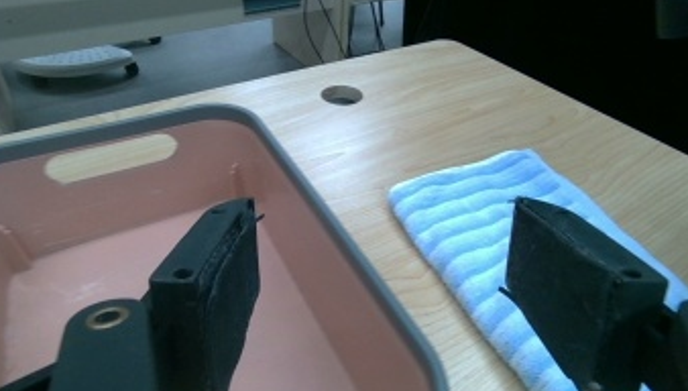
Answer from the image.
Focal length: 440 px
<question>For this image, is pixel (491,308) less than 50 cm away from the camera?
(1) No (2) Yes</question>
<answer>2</answer>
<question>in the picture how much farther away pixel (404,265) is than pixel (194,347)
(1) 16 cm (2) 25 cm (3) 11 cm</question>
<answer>2</answer>
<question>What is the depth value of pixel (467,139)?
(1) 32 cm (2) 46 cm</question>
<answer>2</answer>
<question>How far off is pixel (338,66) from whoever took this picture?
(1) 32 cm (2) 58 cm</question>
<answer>2</answer>
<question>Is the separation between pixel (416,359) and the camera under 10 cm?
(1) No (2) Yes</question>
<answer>1</answer>
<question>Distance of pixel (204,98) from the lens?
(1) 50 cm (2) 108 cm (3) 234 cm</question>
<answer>1</answer>
